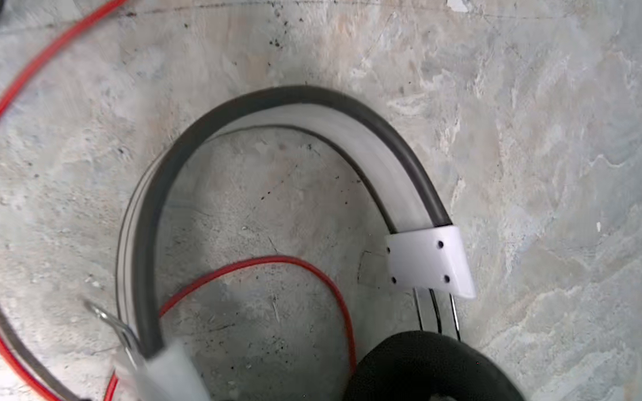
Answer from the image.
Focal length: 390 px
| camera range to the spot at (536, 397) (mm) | 347 |
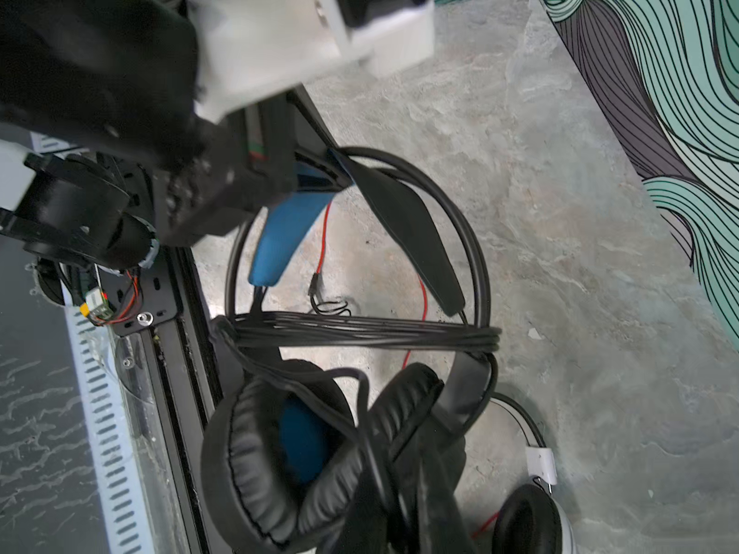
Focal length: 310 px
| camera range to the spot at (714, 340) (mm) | 440 |
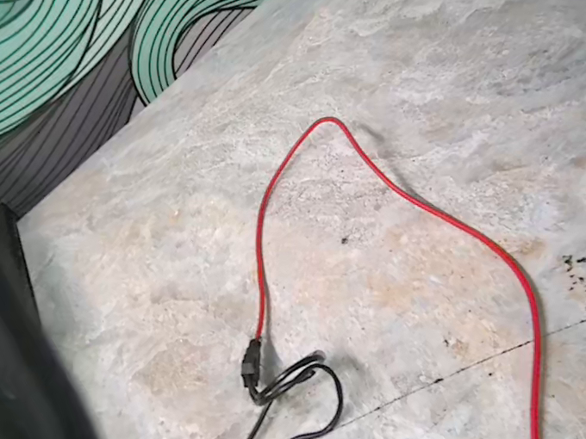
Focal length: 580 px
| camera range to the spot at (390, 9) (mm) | 517 |
